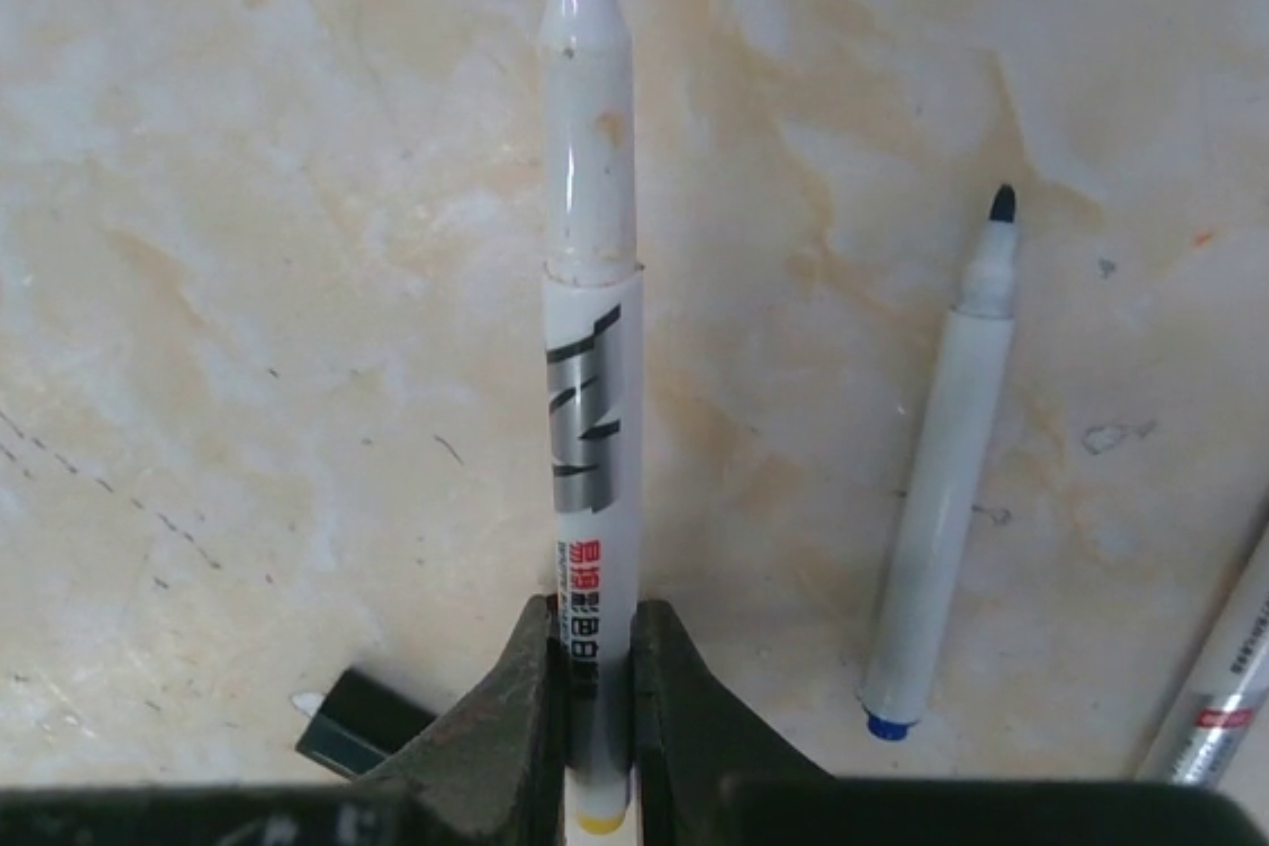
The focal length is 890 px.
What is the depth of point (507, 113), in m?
0.122
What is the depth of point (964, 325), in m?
0.120
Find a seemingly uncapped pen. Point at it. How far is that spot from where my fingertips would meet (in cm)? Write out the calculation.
Where the fingertips would meet: at (614, 604), depth ~ 14.9 cm
Seemingly uncapped pen: at (590, 320), depth ~ 9.2 cm
Forward = object depth - fingertip depth = 9.2 - 14.9 = -5.7 cm
Right of the fingertips ~ -0.1 cm
Down from the fingertips ~ -3.7 cm
Total distance = sqrt(forward**2 + right**2 + down**2) = sqrt((-5.7)**2 + (-0.1)**2 + (-3.7)**2) = 6.8 cm
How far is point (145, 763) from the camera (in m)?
0.177
